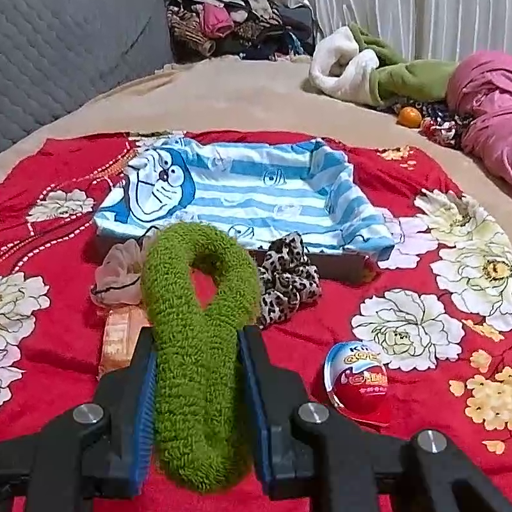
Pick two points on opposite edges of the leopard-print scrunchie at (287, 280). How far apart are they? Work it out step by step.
Actual size ≈ 6.6 cm
Edges: (262, 250), (296, 311)
Apparent size = √((296 − 262)² + (311 − 250)²) = 70 px
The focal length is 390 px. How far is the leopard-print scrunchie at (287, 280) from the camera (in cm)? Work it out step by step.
Depth = focal length × actual size / apparent size = 390 × 6.6 / 70 = 36.8 cm
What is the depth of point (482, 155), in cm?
67.2
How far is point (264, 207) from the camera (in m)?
0.54
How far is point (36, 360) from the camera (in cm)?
32.2
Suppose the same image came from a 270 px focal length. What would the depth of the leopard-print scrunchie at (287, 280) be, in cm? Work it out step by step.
Depth = focal length × actual size / apparent size = 270 × 6.6 / 70 = 25.5 cm
